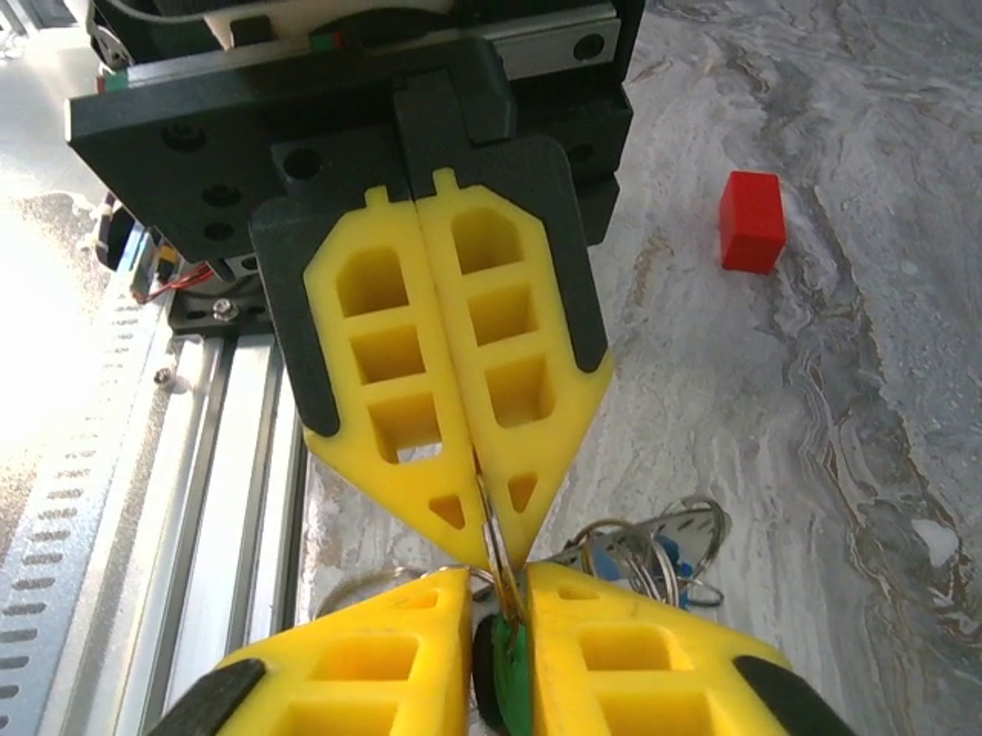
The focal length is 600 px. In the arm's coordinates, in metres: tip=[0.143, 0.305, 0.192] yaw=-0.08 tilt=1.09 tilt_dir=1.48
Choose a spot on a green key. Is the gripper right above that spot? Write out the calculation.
Green key: at (497, 684)
Where the gripper would land: (499, 595)
Gap right in the image ≈ -0.001 m
Gap up in the image ≈ -0.012 m
Image right, in the arm's axes = (cos(yaw), sin(yaw)) = (cos(-0.08), sin(-0.08)) = (0.997, -0.080)
Image up, in the arm's axes = (-sin(yaw), cos(yaw)) = (0.080, 0.997)
Move = gap right × image right + gap up × image up = -0.001 × (0.997, -0.080) + (-0.012) × (0.080, 0.997) = (-0.002, -0.012) m
Goal = tip + move = (0.143, 0.305) + (-0.002, -0.012) = (0.141, 0.293) m
Distance to move = √((-0.002)² + (-0.012)²) = 0.012 m
Lined up (within 0.02 m)? 0.012 < 0.02, so yes
